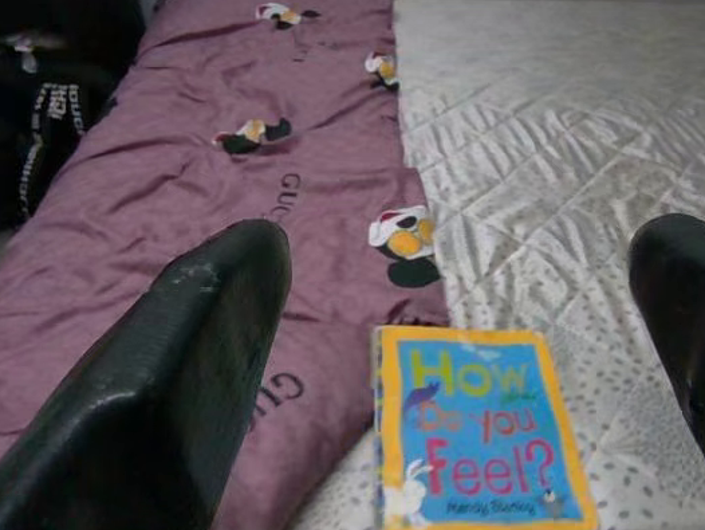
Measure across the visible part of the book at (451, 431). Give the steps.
True size: about 15.6 cm
Edges: (377, 432), (570, 430)
Size in pixels = sqrt((570 - 377)^2 + (432 - 430)^2) = 193 px
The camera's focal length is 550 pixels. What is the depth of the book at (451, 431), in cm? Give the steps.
Depth = focal length * true size / size in pixels = 550 * 15.6 / 193 = 44.5 cm
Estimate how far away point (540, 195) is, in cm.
71.0
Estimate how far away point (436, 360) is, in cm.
47.6
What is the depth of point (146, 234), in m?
0.596
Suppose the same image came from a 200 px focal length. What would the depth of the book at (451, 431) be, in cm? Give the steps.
Depth = focal length * true size / size in pixels = 200 * 15.6 / 193 = 16.2 cm
